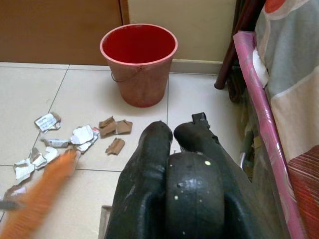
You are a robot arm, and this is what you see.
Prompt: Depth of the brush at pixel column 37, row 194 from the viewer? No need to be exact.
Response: Maybe 0.68 m.

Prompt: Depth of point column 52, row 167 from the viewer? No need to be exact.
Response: Maybe 0.75 m.

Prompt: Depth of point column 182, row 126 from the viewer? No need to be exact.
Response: Maybe 0.09 m.

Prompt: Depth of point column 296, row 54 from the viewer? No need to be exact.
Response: Maybe 0.48 m.

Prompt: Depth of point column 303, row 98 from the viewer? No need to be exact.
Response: Maybe 0.44 m.

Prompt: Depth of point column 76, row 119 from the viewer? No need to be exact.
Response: Maybe 0.92 m.

